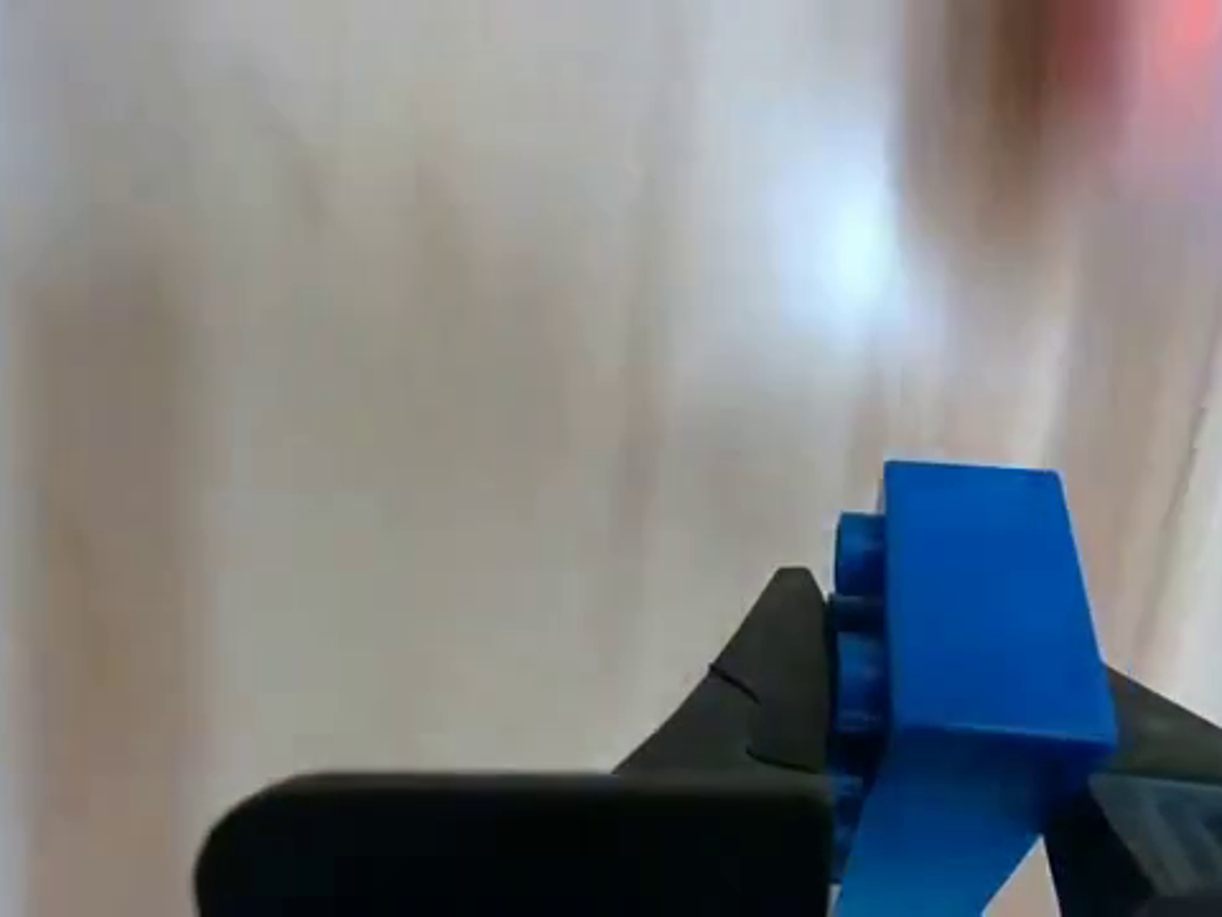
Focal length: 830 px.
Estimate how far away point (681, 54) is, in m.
0.158
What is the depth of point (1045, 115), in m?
0.165
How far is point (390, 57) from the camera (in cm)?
15.5
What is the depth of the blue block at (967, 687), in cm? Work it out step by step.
True size ≈ 2.3 cm
Opposite edges: (839, 690), (1109, 685)
Size in pixels = √((1109 - 839)² + (690 - 685)²) = 270 px
Distance from the camera = focal length × true size / size in pixels = 830 × 2.3 / 270 = 7.1 cm
